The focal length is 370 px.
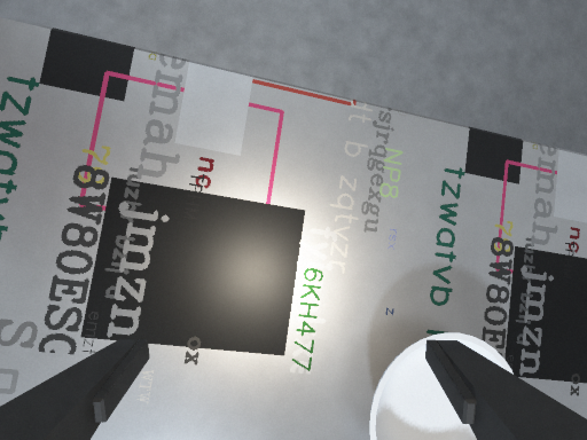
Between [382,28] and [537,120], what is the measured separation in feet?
1.925

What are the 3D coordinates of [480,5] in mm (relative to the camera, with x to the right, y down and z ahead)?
(596, -683, 1189)

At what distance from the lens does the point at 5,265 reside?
0.547 feet

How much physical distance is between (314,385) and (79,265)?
12.9 centimetres

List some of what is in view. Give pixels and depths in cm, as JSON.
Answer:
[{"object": "bowl", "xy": [421, 395], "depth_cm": 20.0}]

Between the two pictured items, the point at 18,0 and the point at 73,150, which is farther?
the point at 18,0

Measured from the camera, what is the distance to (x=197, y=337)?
7.15 inches

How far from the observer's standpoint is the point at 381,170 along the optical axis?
20.7 cm

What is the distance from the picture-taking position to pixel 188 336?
0.181 metres

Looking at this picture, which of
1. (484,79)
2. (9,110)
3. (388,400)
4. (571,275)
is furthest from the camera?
(484,79)

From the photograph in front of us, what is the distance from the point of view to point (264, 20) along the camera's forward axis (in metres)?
1.037

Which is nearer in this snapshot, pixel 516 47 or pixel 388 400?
pixel 388 400

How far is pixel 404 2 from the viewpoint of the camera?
1132 mm

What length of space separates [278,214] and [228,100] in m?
0.064

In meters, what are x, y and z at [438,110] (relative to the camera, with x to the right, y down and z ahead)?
(0.440, -0.332, 1.134)

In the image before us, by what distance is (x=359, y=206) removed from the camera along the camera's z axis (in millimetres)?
203

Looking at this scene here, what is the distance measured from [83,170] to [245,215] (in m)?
0.079

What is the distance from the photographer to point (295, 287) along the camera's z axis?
0.193 m
